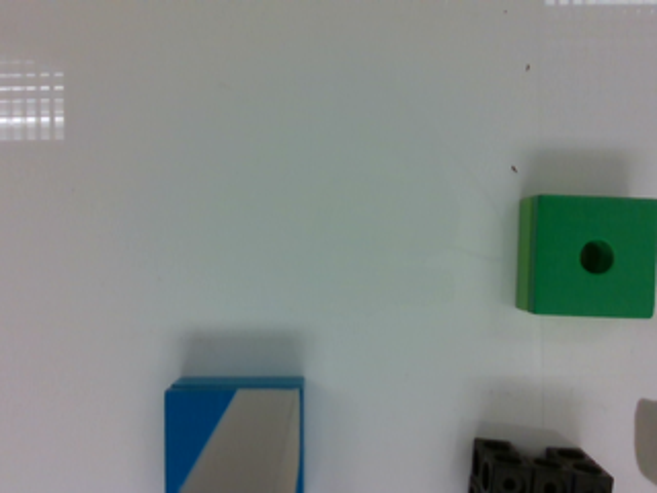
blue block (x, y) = <189, 432>
